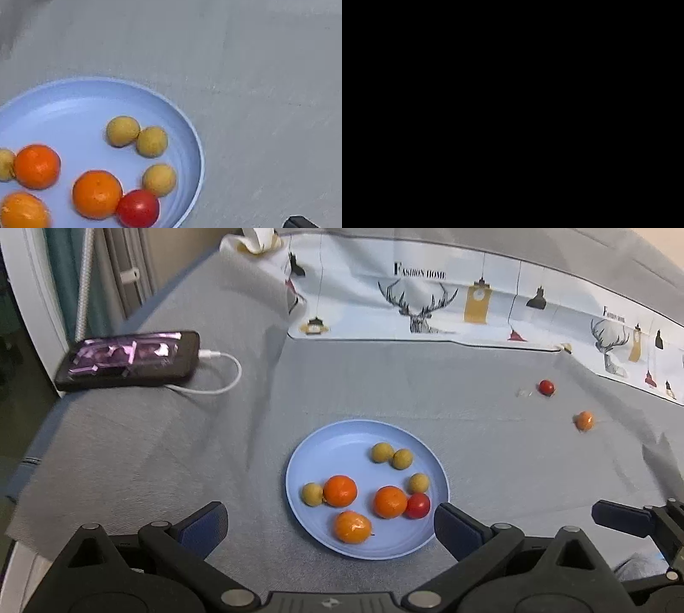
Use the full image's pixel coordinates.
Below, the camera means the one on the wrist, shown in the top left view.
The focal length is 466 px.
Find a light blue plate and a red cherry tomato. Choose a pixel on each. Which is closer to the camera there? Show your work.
Light blue plate: at (84, 97), depth ≈ 44.0 cm
Red cherry tomato: at (138, 209), depth ≈ 33.7 cm
Depths: 33.7 < 44.0
Answer: red cherry tomato
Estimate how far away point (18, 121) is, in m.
0.419
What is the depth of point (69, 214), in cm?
35.8
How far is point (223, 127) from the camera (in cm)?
42.9
